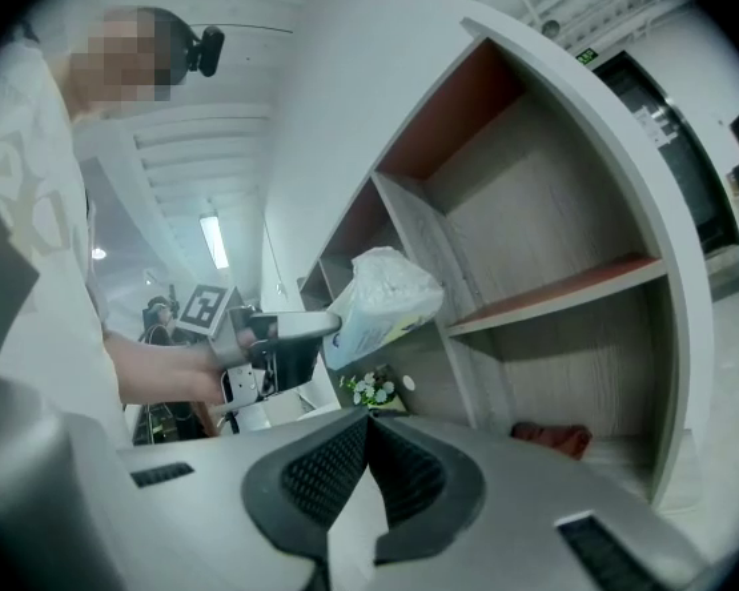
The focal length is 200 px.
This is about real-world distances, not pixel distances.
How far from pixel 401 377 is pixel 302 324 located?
465 mm

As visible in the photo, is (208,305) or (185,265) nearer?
(208,305)

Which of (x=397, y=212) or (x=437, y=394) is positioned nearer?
(x=397, y=212)

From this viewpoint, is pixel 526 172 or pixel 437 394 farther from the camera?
pixel 437 394

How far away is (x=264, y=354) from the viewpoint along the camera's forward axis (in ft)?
0.747

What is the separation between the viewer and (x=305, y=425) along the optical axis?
7.9 centimetres

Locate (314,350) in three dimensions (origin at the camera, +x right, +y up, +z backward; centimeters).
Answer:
(-7.4, -7.5, -26.1)

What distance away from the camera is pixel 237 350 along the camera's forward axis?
0.594 feet

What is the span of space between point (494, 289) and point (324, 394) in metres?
1.509

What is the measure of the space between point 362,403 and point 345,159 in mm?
796

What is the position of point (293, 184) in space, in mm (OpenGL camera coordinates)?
(-431, 641, -1040)

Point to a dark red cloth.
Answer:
(549, 437)

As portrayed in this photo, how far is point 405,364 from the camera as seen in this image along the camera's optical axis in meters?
0.564

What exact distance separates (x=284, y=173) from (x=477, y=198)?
1277mm

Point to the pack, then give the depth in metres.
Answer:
[381,301], 0.167 metres

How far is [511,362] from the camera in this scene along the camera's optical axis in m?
0.308

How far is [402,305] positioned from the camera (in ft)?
0.539

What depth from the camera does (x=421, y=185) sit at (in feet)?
1.194

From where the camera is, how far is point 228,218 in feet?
6.921
